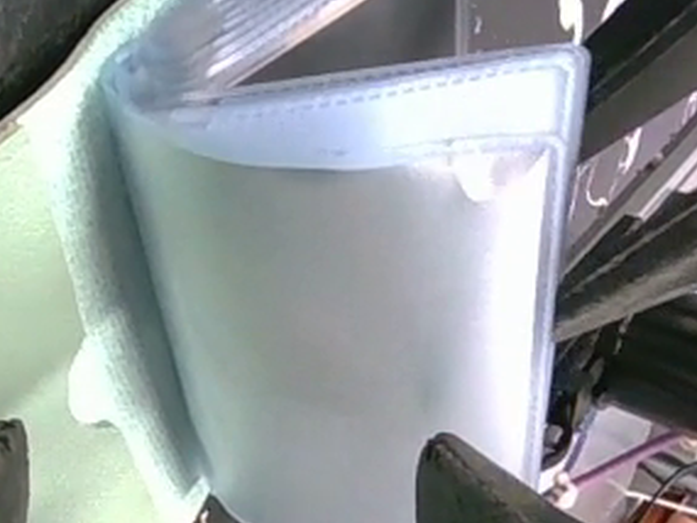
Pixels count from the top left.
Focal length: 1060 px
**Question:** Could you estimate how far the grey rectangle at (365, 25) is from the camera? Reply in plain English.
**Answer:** The grey rectangle at (365, 25) appears at a camera distance of 15.9 centimeters.

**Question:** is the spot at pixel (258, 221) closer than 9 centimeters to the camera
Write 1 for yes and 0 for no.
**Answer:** 0

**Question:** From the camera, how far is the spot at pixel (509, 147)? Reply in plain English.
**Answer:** From the look of it, the spot at pixel (509, 147) is 12.5 centimeters from the camera.

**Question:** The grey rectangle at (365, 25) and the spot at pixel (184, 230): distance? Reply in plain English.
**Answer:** The 3D distance between the grey rectangle at (365, 25) and the spot at pixel (184, 230) comes to 4.3 centimeters.

